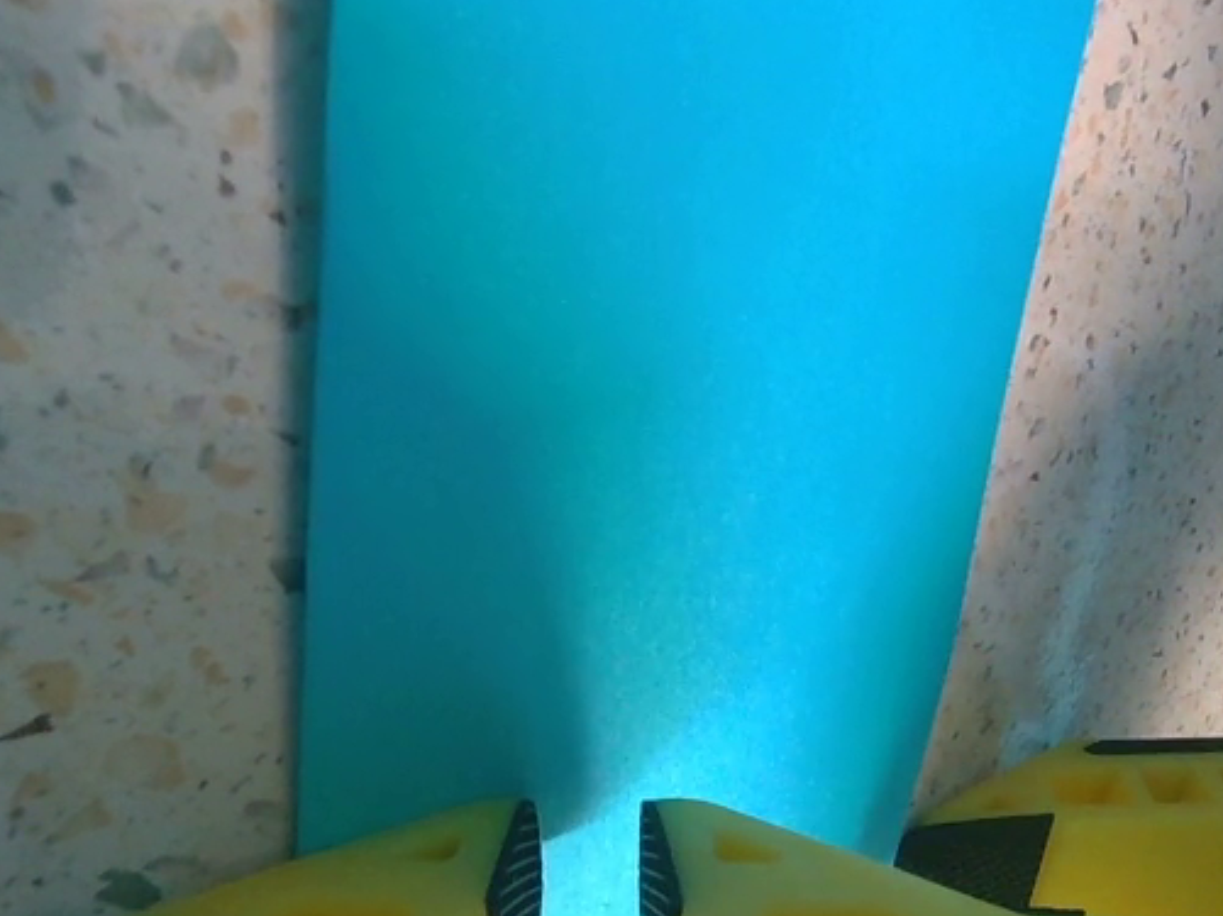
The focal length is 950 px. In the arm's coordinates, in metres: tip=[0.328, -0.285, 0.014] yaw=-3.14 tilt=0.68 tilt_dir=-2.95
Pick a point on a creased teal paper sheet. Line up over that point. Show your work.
Creased teal paper sheet: pixel (687, 181)
Going straight down, the gripper lands at: (559, 819)
Error right in the picture ≈ 0.014 m
Error up in the picture ≈ 0.062 m
Picture right, in the arm's axes = (cos(yaw), sin(yaw)) = (cos(-3.14), sin(-3.14)) = (-1.000, -0.002)
Picture up, in the arm's axes = (-sin(yaw), cos(yaw)) = (0.002, -1.000)
Move = error right · picture right + error up · picture up = 0.014 · (-1.000, -0.002) + 0.062 · (0.002, -1.000) = (-0.014, -0.062) m
New position = tip + move = (0.328, -0.285) + (-0.014, -0.062) = (0.314, -0.347) m
Distance to move = √((-0.014)² + (-0.062)²) = 0.064 m
Lined up to begin with (within 0.02 m)? 0.064 ≥ 0.02, so no
